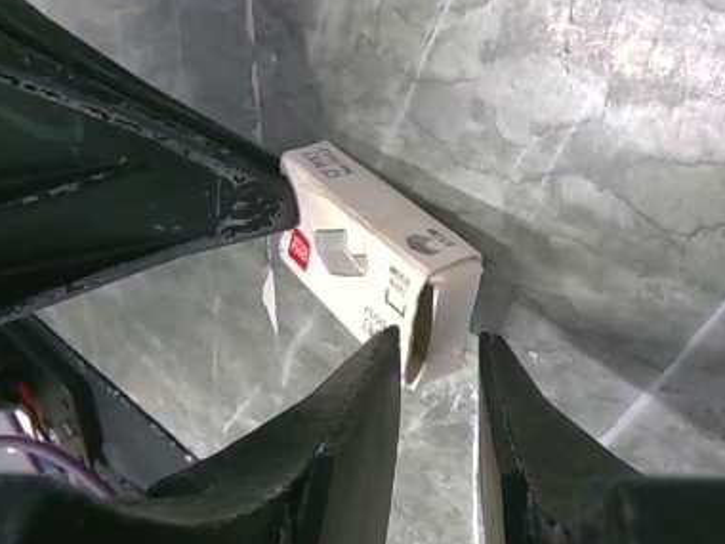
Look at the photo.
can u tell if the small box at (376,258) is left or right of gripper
Left
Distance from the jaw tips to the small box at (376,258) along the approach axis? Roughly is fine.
2 centimetres
